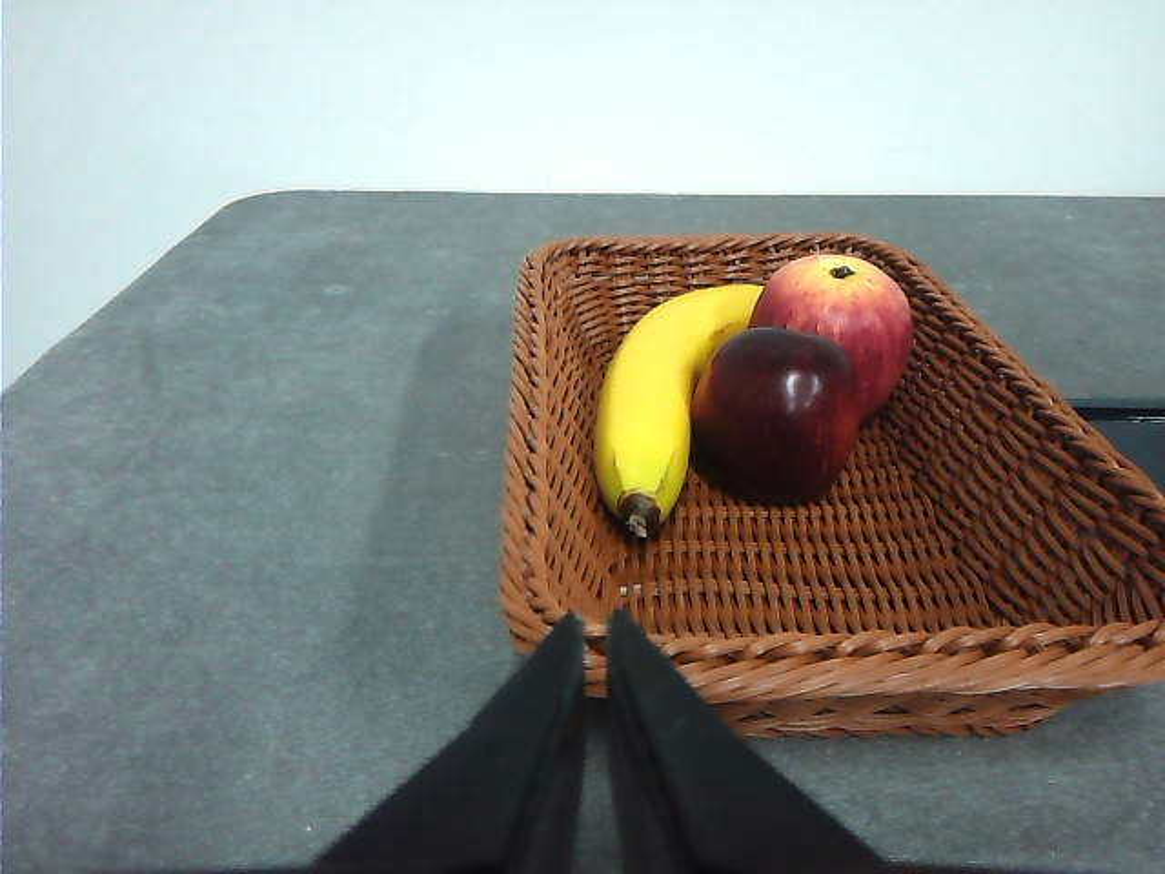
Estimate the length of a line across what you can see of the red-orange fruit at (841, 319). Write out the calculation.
Physical size ≈ 6.8 cm
Edge pixels: (781, 267), (903, 372)
Size in the image = √((903 − 781)² + (372 − 267)²) = 161 px
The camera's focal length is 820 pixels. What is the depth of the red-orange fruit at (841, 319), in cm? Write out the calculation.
Depth = focal length × physical size ÷ size in the image = 820 × 6.8 ÷ 161 = 34.6 cm
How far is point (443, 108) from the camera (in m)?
0.68
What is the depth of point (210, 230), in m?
0.63
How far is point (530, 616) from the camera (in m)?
0.20
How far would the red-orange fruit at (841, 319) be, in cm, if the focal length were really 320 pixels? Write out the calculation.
Depth = focal length × physical size ÷ size in the image = 320 × 6.8 ÷ 161 = 13.5 cm
